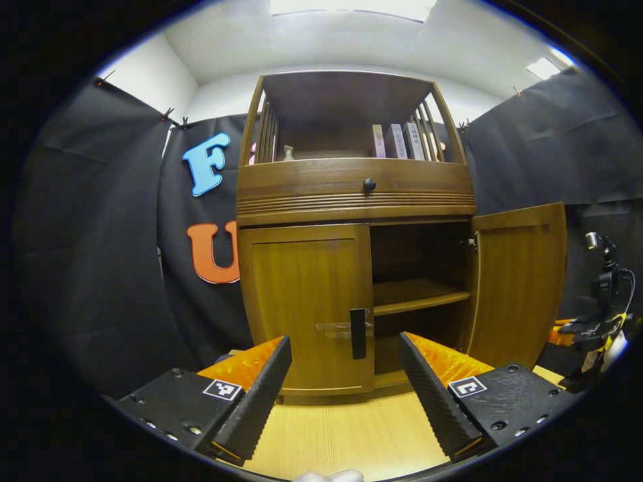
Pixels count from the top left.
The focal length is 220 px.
The round dark knob at 369,184 sits 0.39 m from the camera.
In camera coordinates, the inner shelf at 417,294 has a depth of 0.48 m.
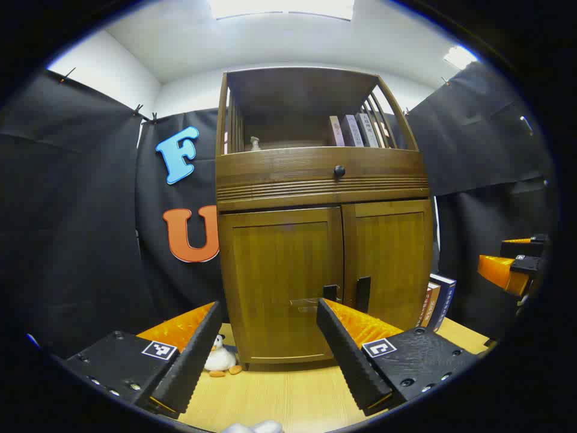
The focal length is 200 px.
The round dark knob at 339,172 sits 0.39 m from the camera.
In camera coordinates, the surface at 191,135 has a depth of 0.85 m.
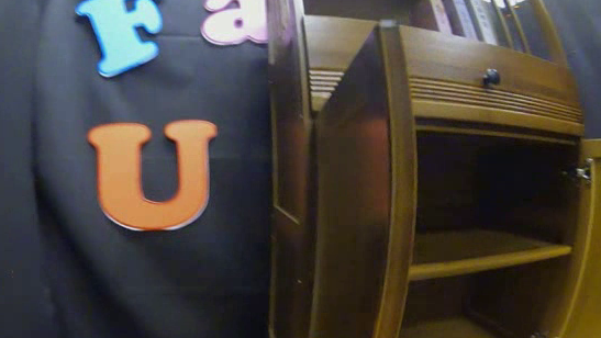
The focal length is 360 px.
The surface at 63,94 sits 0.71 m from the camera.
In camera coordinates, the surface at 193,228 has a depth of 0.79 m.
